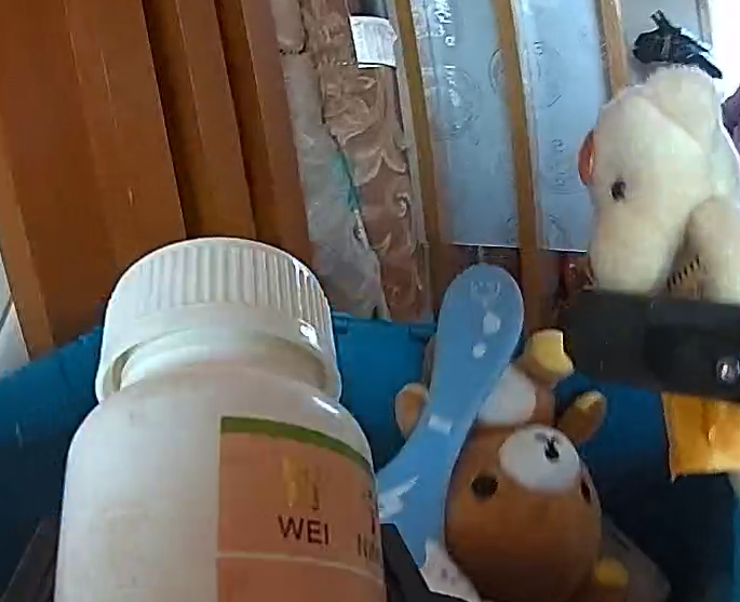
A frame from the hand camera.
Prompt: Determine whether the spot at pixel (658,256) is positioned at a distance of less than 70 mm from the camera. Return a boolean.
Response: false

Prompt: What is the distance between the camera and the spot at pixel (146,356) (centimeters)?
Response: I'd say 10.4 cm.

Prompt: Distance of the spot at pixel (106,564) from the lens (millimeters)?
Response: Close to 75 mm.

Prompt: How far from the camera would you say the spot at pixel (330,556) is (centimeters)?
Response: It's about 8.6 cm away.

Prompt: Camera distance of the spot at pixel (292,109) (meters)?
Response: Approximately 1.036 m.

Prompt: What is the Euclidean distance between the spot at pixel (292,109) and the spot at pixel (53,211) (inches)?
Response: Around 19.6 in, point to point.

